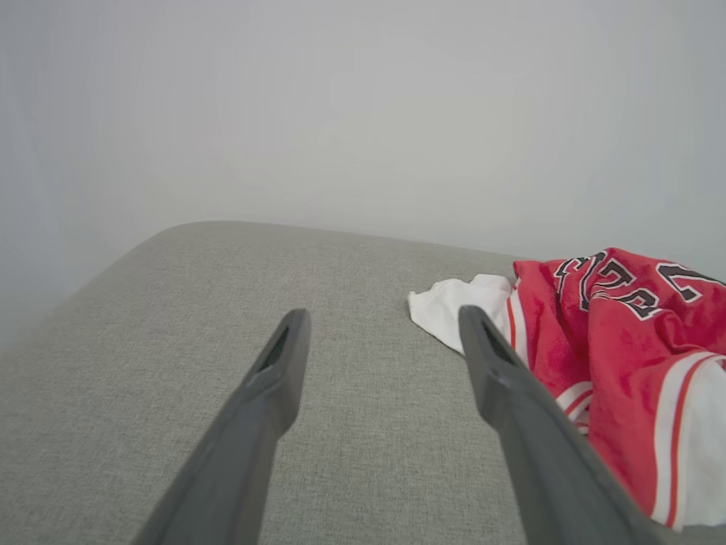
> From this vantage point, how far off is point (471, 224)? (in inches)
25.8in
> Depth of point (516, 180) from the viewer? (in inches)
24.0in
> What depth does the camera see point (224, 265) at? (in inches)
16.2in
> I need to know which is nearer the camera, point (388, 50) or point (8, 216).
Point (388, 50)
> What's the depth of point (29, 276) in this frame? (in inches)
28.1in
> depth from camera for point (682, 246)
(in inches)
26.2in
